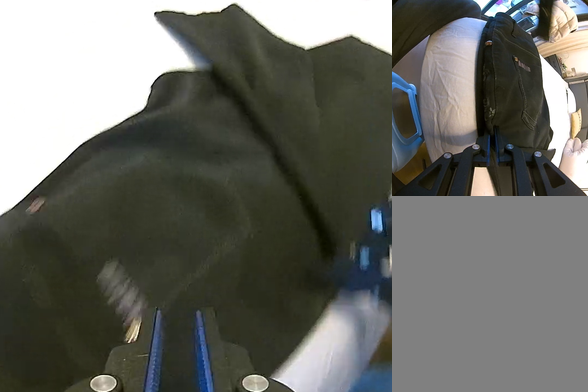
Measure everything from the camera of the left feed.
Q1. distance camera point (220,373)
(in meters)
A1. Close to 0.078 meters.

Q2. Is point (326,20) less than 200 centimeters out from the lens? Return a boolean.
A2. True

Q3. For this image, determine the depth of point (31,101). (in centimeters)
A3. 39.2 centimeters from the camera.

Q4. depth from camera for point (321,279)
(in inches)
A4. Roughly 10.8 inches from the viewpoint.

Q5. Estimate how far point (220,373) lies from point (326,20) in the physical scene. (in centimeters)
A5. roughly 86.6 centimeters

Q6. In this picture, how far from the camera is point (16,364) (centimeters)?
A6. 19.2 centimeters.

